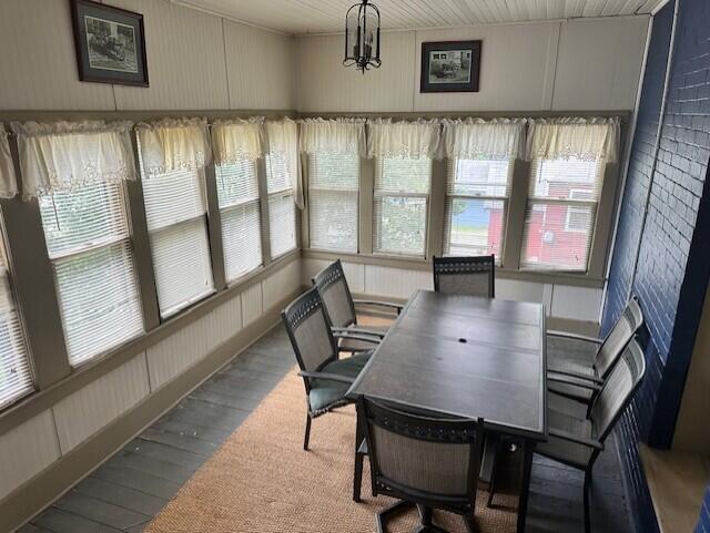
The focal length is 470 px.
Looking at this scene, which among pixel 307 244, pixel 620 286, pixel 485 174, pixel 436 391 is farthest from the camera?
pixel 307 244

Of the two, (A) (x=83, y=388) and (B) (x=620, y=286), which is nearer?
(A) (x=83, y=388)

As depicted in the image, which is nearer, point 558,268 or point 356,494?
point 356,494

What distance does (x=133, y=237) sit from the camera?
2.91m

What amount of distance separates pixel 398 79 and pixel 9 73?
3.03 m

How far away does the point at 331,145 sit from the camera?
457 centimetres

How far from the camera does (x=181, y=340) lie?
3443 mm

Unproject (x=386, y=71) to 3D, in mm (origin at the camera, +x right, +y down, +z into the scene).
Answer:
(289, -1783, 4316)

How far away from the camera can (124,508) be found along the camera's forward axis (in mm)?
2512

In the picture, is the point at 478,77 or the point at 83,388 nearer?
the point at 83,388

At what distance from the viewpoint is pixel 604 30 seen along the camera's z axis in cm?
369

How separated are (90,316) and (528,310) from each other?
2.72m

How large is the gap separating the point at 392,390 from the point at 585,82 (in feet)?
10.2

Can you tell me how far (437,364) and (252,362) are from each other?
2018mm

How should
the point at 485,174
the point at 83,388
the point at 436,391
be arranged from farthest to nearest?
1. the point at 485,174
2. the point at 83,388
3. the point at 436,391

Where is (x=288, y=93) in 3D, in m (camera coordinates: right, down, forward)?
(-0.63, -1.66, 4.54)

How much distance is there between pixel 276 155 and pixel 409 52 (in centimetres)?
151

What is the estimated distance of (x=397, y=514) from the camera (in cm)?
244

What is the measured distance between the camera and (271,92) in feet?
13.9

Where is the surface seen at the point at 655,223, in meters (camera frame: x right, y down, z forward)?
(1.73, -0.25, 2.73)

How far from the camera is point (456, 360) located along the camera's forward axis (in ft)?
8.28

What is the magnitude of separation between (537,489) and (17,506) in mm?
2727

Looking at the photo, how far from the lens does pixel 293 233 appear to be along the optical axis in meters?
4.97
